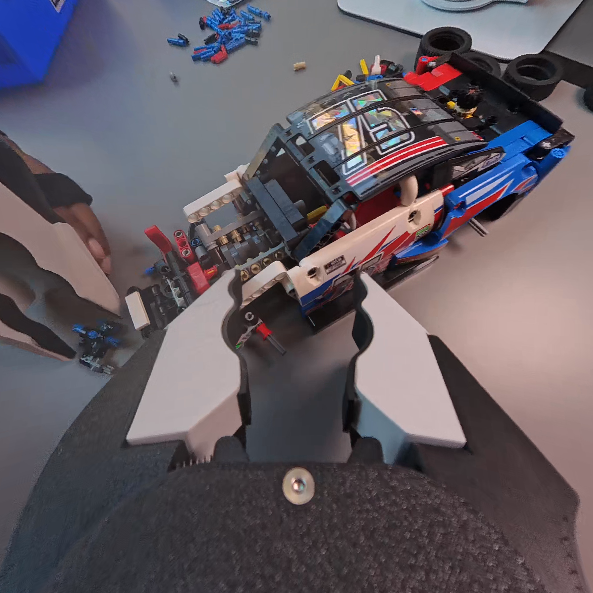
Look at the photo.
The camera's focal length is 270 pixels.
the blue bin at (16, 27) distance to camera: 28.4 cm
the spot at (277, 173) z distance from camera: 16.2 cm
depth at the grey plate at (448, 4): 27.9 cm
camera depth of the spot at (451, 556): 4.1 cm
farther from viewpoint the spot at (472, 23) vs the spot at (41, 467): the spot at (472, 23)
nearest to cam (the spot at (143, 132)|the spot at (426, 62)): the spot at (426, 62)
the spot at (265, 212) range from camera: 15.1 cm
